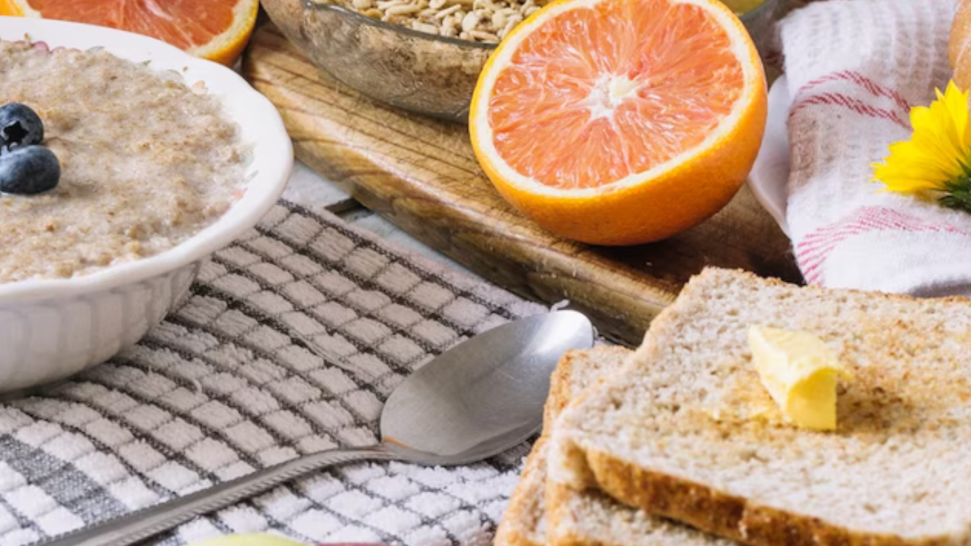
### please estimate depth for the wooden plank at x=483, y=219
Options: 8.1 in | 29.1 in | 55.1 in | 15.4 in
29.1 in

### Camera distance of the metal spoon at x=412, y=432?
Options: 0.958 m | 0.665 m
0.665 m

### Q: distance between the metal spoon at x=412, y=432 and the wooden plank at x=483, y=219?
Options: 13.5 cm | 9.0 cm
9.0 cm

